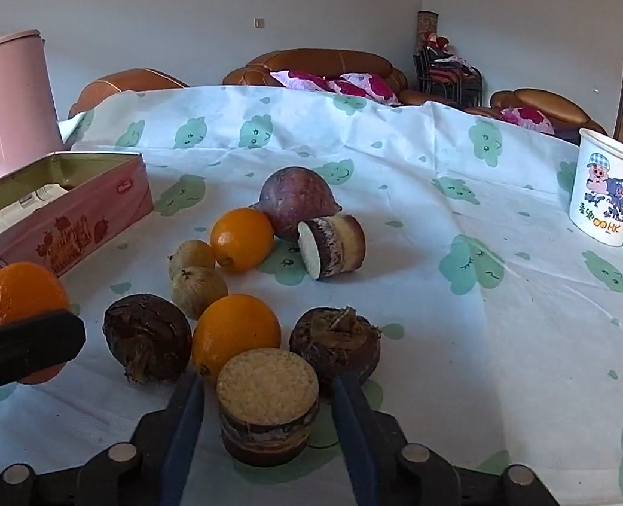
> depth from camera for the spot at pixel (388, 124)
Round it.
0.4 m
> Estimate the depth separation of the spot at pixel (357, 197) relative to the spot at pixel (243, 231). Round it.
0.1 m
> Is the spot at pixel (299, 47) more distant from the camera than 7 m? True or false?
false
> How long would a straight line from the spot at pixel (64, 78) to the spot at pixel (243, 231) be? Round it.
2.5 m
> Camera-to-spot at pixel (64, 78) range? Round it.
1.8 m
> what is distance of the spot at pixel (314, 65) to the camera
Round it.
2.8 m
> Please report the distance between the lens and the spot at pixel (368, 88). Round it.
2.9 m
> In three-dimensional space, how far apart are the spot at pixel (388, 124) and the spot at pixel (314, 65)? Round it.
2.8 m
